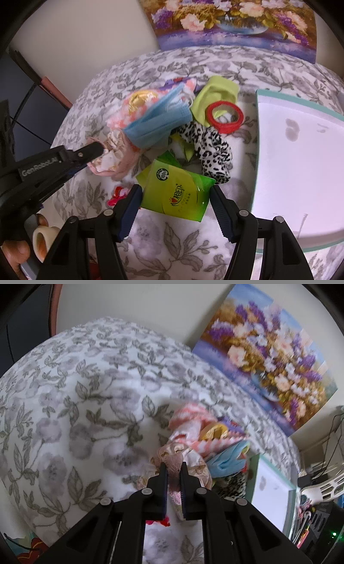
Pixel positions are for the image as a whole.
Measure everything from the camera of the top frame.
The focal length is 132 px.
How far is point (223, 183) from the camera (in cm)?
16.7
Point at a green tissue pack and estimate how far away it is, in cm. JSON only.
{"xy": [178, 191], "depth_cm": 11.1}
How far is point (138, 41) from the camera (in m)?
0.423
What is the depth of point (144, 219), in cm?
18.0
